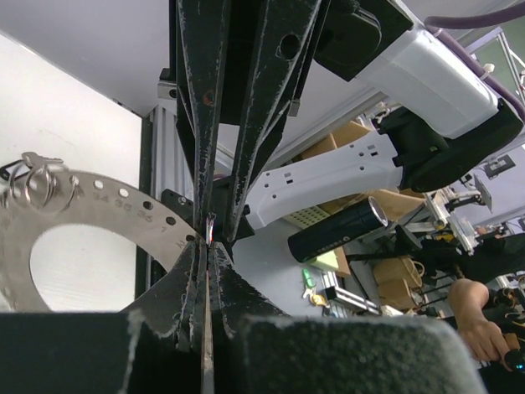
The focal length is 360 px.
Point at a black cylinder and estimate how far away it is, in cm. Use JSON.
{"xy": [361, 218], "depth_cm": 74.5}
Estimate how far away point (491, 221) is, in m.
3.713
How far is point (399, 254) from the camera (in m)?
3.347
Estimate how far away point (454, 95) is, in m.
0.339
